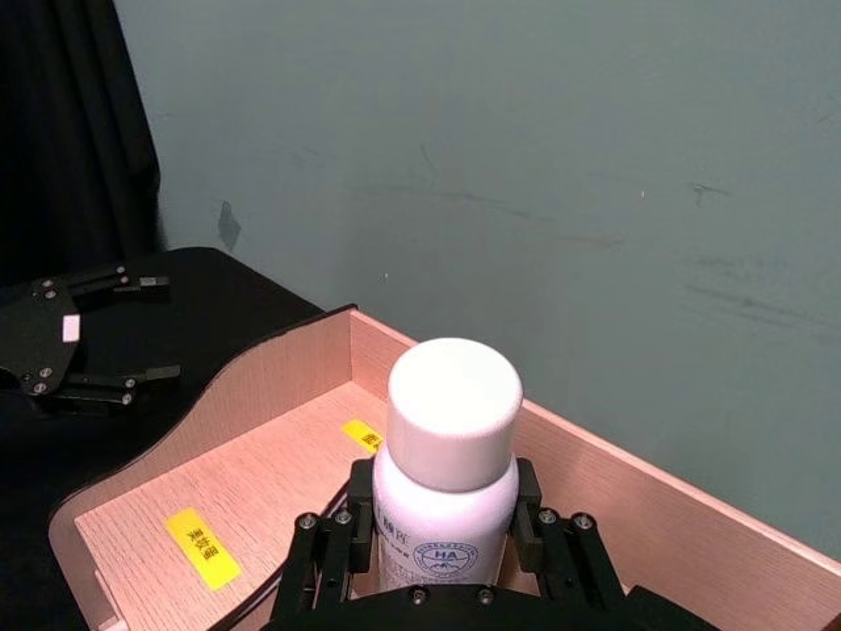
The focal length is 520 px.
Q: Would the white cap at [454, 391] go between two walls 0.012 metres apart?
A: No
